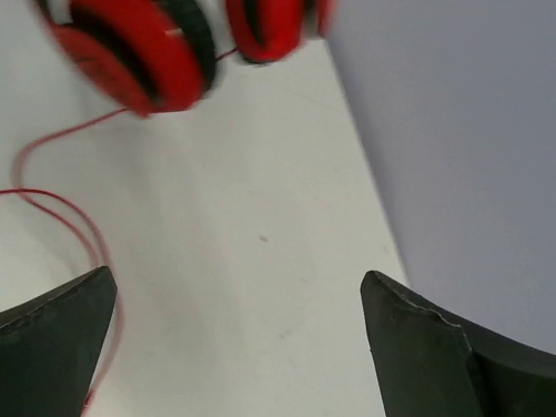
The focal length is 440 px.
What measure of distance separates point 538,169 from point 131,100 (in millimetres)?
443

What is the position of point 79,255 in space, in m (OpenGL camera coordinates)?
(-0.180, -0.043, -0.381)

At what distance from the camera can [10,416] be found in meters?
0.08

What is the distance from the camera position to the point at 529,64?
47.8 centimetres

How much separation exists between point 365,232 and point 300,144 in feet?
0.49

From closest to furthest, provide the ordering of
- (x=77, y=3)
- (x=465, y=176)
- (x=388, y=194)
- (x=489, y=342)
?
(x=489, y=342) < (x=77, y=3) < (x=465, y=176) < (x=388, y=194)

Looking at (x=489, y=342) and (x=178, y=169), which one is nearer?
(x=489, y=342)

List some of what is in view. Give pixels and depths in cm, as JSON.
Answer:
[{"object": "headphones", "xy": [123, 38], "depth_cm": 20.6}]

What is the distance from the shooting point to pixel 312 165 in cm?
57.3

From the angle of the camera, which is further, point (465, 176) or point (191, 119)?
point (465, 176)

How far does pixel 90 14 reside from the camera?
20.8cm

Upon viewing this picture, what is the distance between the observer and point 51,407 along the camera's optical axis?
0.10m

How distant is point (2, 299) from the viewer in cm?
33.8

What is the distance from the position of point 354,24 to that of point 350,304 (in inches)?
15.72

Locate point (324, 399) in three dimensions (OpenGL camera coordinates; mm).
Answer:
(53, -219, -487)

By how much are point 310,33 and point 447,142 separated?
39.4 cm

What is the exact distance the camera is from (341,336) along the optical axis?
0.53 meters

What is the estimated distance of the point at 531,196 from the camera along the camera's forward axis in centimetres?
49.7
